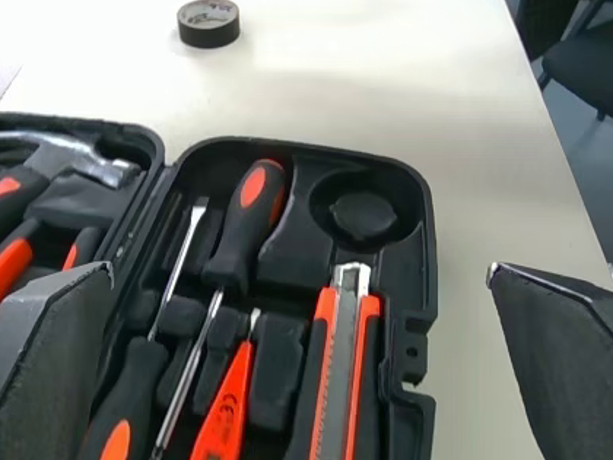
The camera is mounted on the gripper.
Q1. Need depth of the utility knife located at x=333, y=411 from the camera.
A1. Estimated at 220 millimetres.

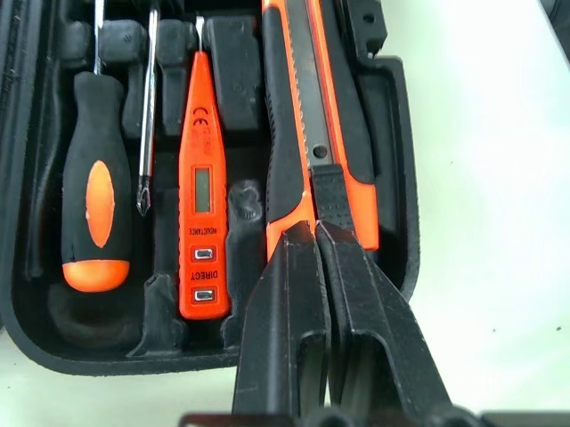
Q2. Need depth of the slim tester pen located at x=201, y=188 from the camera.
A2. Estimated at 128 millimetres.

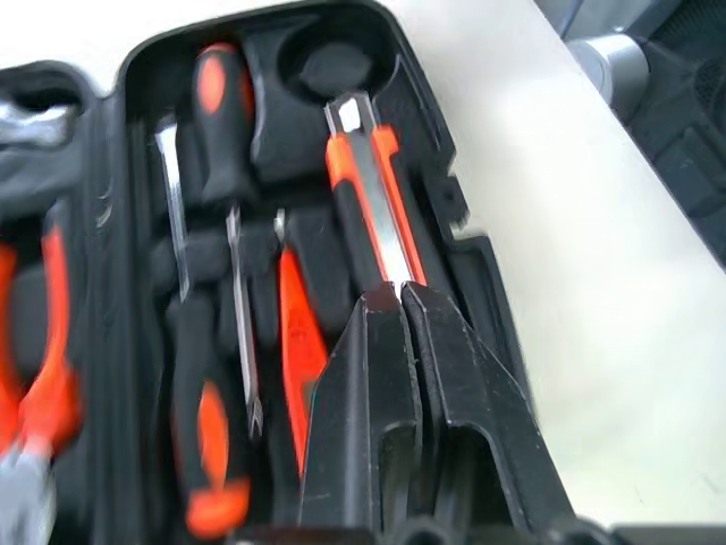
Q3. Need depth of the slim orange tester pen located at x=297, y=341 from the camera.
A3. Estimated at 169 millimetres.

